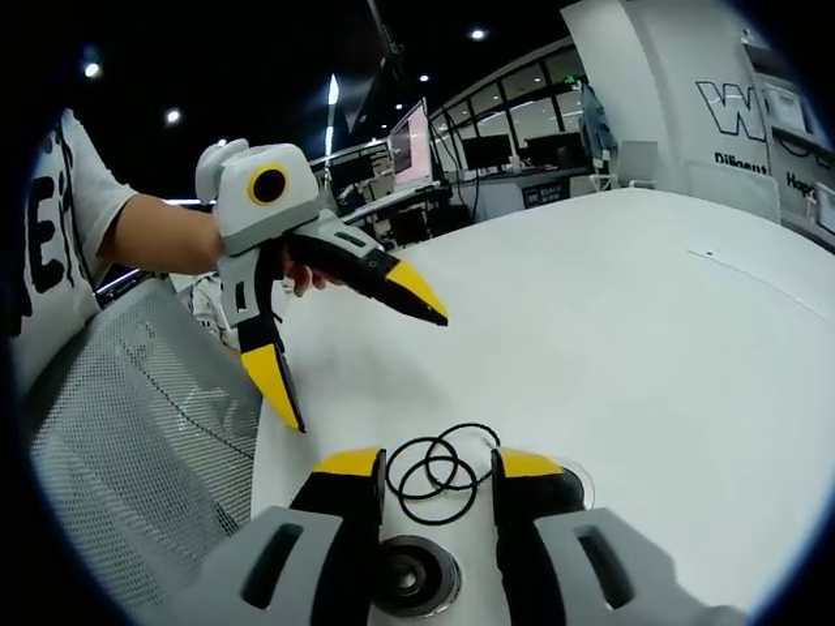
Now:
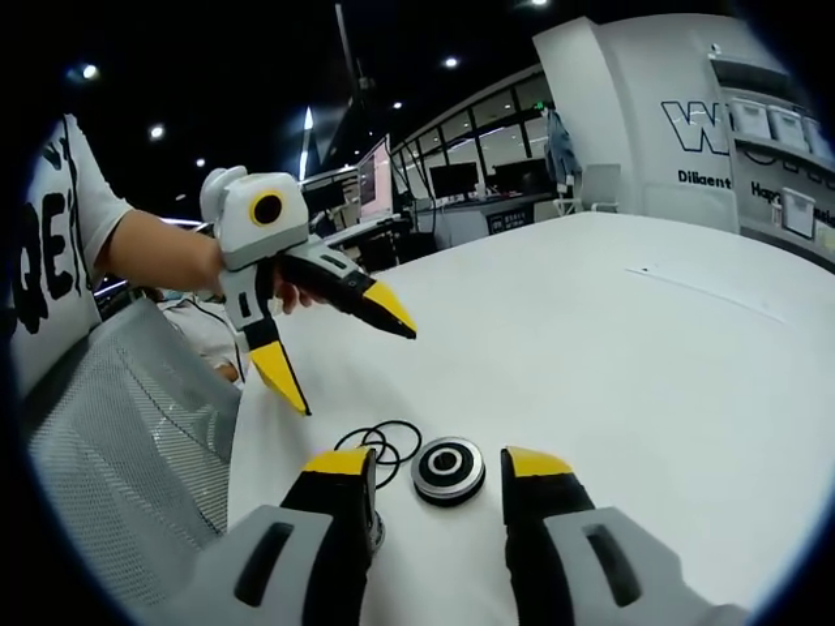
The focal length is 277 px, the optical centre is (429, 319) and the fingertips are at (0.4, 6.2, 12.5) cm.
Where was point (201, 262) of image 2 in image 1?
[205, 245]
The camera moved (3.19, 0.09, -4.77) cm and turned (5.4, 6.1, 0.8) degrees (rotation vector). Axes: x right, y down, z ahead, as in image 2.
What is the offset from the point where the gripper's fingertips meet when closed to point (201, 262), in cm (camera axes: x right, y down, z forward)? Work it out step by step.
Match in image 1: (205, 245)
Lens distortion: too large to triangulate
Depth ≈ 19.0 cm
Right of the camera ≈ -21.4 cm
Down from the camera ≈ -5.3 cm
From the fingertips = (right, down, depth) − fingertips = (-21.4, -5.3, 19.0) − (0.4, 6.2, 12.5) = (-21.8, -11.5, 6.5) cm
Between the fingers? no
